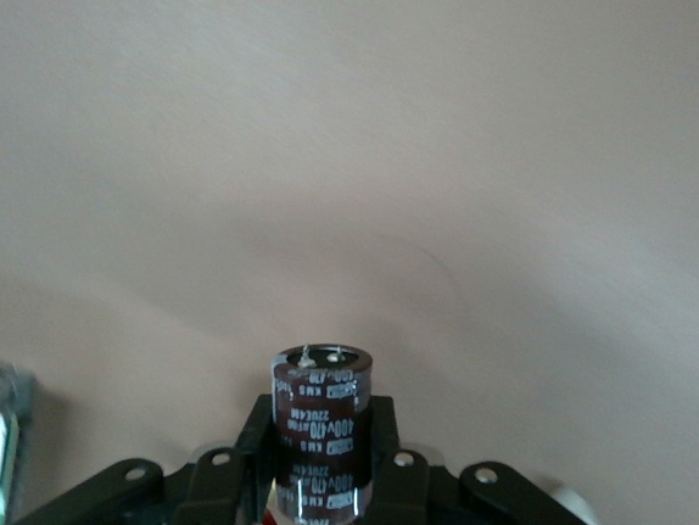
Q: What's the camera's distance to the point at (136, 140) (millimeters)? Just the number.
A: 214
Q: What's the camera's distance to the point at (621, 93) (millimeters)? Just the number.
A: 206
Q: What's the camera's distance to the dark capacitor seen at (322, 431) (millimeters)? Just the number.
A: 128
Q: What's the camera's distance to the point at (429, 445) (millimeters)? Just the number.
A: 242
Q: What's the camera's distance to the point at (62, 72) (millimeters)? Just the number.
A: 208
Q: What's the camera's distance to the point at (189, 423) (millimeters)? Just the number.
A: 242
